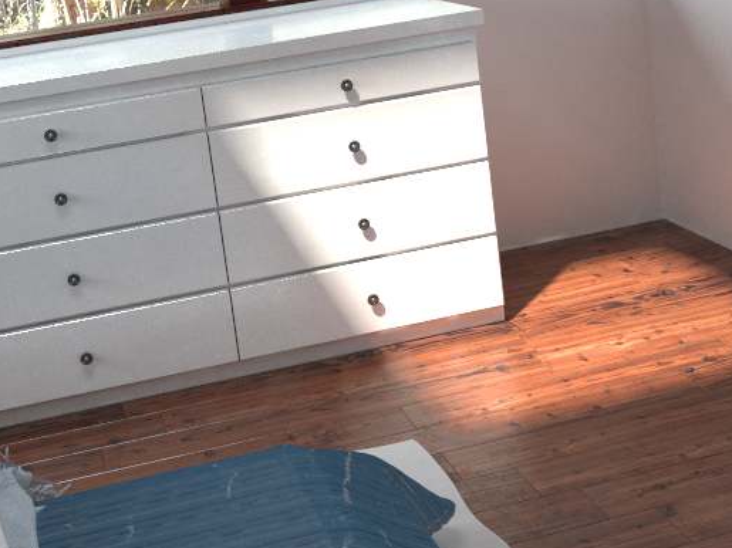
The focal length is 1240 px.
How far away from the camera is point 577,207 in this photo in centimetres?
417

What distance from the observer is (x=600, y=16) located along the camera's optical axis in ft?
13.1

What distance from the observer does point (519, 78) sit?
399cm

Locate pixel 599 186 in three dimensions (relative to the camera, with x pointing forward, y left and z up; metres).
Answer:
(4.17, -0.77, 0.29)

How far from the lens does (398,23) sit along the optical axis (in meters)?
3.20

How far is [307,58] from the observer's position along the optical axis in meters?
3.18

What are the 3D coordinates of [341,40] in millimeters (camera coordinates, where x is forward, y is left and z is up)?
(3172, 60, 602)

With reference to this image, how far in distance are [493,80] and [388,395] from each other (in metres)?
1.25

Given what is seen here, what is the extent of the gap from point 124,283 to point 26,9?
0.99 meters

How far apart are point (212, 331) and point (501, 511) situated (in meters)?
1.00

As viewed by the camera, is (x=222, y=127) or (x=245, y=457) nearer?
(x=245, y=457)

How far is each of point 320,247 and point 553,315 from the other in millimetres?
708

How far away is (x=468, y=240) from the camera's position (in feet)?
11.3

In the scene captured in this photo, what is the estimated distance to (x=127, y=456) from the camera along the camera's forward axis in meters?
3.01

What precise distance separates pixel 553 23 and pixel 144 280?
1622mm

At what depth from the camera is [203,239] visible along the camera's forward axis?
3216 millimetres

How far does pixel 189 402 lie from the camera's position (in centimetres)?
327

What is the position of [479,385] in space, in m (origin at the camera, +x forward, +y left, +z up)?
(3.19, -0.28, -0.27)

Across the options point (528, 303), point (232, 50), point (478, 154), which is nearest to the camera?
point (232, 50)

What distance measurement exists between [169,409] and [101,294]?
34 centimetres

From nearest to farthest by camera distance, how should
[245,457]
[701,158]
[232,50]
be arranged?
[245,457] < [232,50] < [701,158]

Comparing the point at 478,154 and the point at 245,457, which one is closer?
the point at 245,457

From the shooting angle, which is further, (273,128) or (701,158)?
(701,158)
